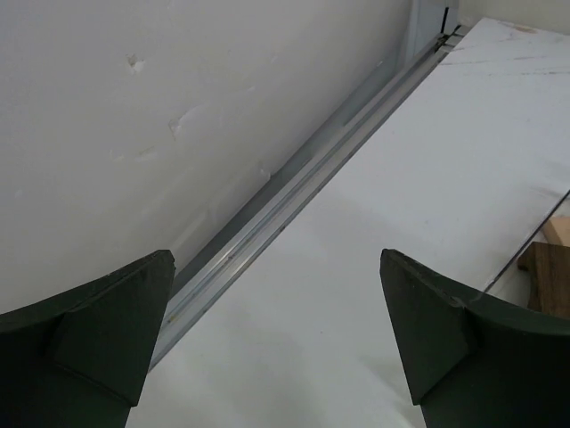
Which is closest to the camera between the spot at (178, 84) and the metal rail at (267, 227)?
the spot at (178, 84)
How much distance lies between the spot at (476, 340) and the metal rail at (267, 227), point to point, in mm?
271 mm
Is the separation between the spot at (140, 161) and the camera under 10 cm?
nope
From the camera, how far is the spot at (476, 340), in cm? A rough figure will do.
7 cm
